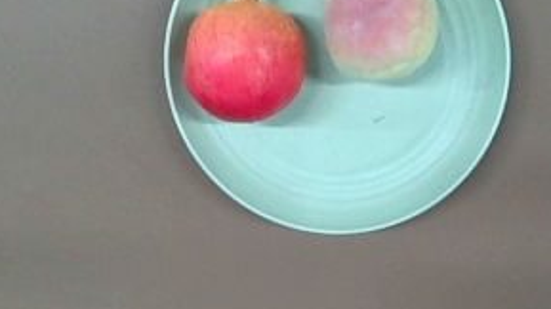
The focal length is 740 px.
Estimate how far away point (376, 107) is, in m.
0.504
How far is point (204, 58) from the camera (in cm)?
42.7
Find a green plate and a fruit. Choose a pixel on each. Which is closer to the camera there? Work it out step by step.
Green plate: at (359, 155), depth ≈ 51.3 cm
Fruit: at (244, 54), depth ≈ 42.7 cm
Depths: 42.7 < 51.3
Closer: fruit
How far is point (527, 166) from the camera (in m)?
0.511
